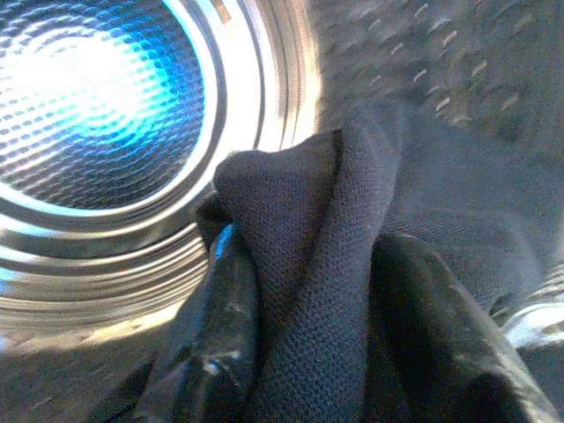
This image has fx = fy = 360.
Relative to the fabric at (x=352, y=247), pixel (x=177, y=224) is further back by 17.2 inches.
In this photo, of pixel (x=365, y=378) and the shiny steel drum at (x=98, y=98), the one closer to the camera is pixel (x=365, y=378).
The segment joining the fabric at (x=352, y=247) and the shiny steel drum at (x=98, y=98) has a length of 18.6 inches.
